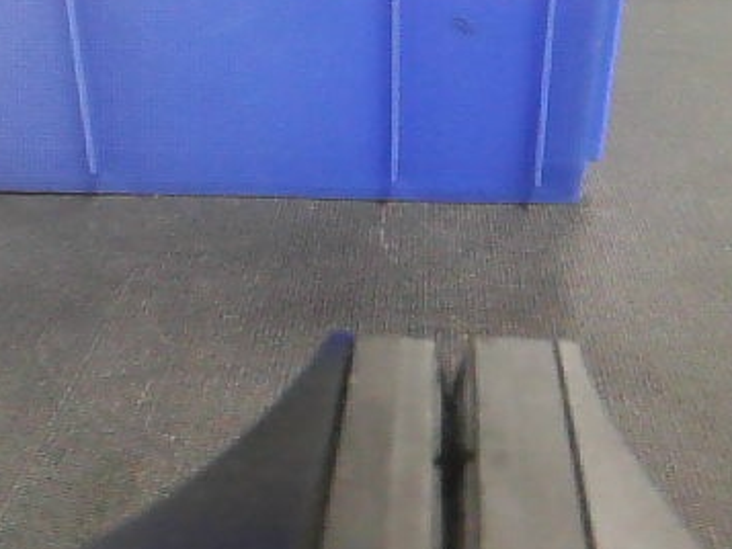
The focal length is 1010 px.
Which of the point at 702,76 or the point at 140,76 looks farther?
the point at 702,76

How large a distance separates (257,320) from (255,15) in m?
0.13

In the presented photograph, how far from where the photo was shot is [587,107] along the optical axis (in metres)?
0.45

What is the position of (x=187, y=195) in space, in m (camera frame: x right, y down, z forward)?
(-0.081, -0.036, 0.469)

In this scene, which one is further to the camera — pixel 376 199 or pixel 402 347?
pixel 376 199

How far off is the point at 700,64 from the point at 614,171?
20.9 centimetres

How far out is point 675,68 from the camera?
25.84 inches

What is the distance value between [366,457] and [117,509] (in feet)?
0.71

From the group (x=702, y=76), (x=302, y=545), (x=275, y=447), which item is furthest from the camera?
(x=702, y=76)

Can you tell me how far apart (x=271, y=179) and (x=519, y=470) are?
0.38 metres

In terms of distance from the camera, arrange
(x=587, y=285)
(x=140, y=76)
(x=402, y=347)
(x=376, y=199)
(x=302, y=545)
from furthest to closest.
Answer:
1. (x=376, y=199)
2. (x=140, y=76)
3. (x=587, y=285)
4. (x=402, y=347)
5. (x=302, y=545)

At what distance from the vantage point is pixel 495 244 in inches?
17.10

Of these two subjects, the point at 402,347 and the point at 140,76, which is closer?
the point at 402,347

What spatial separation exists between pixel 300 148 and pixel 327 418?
0.36 meters

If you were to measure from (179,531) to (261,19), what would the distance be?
0.36 m

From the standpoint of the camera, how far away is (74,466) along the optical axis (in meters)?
0.31

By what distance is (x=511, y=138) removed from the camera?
0.45m

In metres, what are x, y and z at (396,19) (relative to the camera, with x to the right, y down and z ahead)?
(0.013, -0.107, 0.420)

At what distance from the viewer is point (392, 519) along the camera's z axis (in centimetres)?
8.3

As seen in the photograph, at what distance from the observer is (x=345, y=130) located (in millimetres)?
450

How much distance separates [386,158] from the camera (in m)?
0.46

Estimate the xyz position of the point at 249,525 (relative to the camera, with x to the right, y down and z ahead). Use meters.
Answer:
(-0.009, 0.019, 0.080)

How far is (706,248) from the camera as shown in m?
0.43
